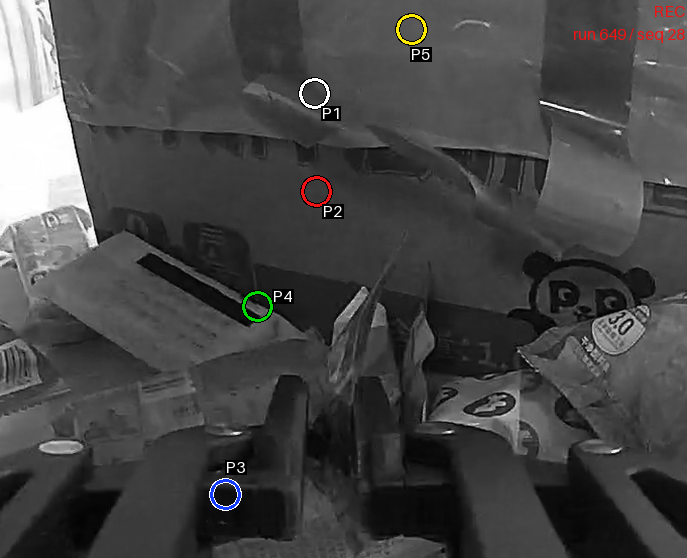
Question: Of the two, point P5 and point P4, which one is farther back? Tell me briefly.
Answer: Point P4, by depth.

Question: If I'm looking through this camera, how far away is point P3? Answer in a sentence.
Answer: That's 9.2 centimetres.

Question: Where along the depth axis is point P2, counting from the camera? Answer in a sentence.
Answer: Point P2 sits about 28.0 centimetres away.

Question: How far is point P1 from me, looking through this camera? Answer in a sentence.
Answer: It's about 25.6 centimetres away.

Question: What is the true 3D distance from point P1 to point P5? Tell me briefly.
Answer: Just about 4.4 centimetres.

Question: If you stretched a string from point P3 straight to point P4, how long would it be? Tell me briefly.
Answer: About 22.6 centimetres apart.

